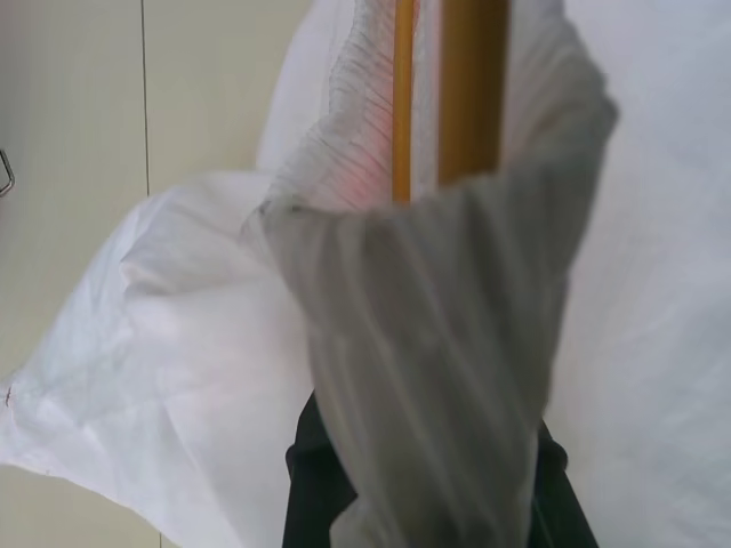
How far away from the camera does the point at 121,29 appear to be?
28.5 centimetres

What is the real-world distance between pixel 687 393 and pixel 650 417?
0.048 ft

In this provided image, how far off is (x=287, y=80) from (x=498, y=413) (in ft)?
0.681

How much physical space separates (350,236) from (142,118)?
237 mm

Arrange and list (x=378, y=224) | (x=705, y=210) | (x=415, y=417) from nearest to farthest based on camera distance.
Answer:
(x=415, y=417) → (x=378, y=224) → (x=705, y=210)

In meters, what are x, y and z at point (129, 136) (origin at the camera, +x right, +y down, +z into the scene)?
(-0.145, -0.086, 0.273)

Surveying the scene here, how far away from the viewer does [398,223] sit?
0.315 feet

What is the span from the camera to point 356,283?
0.081 m

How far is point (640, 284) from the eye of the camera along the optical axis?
0.160 metres

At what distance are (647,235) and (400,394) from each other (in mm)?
137

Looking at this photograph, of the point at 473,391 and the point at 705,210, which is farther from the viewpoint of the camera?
the point at 705,210

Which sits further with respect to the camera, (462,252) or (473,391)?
(462,252)

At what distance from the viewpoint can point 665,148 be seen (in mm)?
157

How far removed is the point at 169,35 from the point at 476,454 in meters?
0.298

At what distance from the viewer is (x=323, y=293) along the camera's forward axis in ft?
0.298

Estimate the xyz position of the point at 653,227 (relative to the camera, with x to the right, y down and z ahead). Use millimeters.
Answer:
(101, -17, 158)

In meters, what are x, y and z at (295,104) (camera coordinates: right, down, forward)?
(-0.035, -0.084, 0.220)

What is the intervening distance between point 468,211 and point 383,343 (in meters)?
0.058

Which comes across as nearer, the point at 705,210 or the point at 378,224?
the point at 378,224

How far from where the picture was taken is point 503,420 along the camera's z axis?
6.4 cm

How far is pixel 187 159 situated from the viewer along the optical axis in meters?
0.248

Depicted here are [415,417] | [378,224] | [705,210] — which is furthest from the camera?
[705,210]

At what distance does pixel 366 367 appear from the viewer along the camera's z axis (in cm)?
6.9
